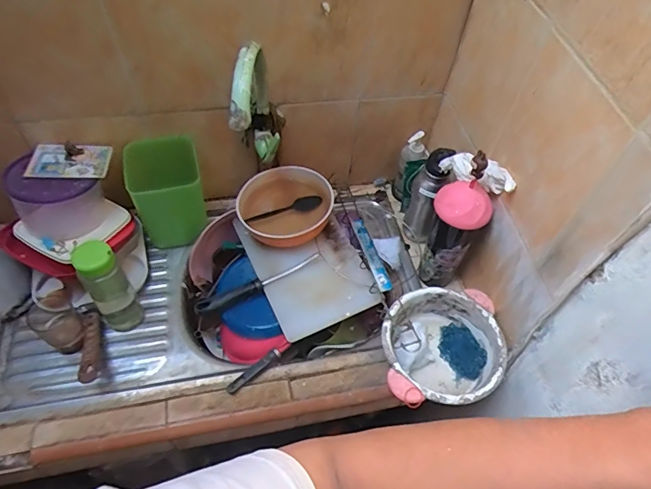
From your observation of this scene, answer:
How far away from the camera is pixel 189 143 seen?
0.897 metres

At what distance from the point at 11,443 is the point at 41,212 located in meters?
0.407

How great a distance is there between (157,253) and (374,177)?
0.514 meters

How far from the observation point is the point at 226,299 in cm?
84.2

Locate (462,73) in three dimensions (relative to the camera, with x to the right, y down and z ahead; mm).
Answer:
(256, -319, 844)

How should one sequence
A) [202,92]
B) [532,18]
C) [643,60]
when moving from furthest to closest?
[202,92] → [532,18] → [643,60]

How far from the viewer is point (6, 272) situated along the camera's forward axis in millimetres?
884

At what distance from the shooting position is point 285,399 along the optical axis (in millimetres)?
775

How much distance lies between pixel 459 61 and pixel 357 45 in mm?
195

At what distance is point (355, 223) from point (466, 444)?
0.626m

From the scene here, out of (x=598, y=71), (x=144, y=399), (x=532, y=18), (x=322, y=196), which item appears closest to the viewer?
(x=598, y=71)

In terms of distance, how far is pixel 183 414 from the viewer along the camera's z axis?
74.8 centimetres

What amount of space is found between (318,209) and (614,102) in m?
0.533

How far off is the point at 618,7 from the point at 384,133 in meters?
0.511

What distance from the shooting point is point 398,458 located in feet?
1.074

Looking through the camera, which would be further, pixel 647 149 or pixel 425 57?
pixel 425 57

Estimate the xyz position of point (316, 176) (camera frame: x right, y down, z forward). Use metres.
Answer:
(-0.018, -0.140, 0.930)

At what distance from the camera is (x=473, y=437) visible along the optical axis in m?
0.327

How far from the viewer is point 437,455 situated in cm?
32.3

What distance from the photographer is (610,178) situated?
522mm

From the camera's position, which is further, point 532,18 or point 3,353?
point 3,353

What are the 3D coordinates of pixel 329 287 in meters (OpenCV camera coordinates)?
(0.008, 0.079, 0.837)
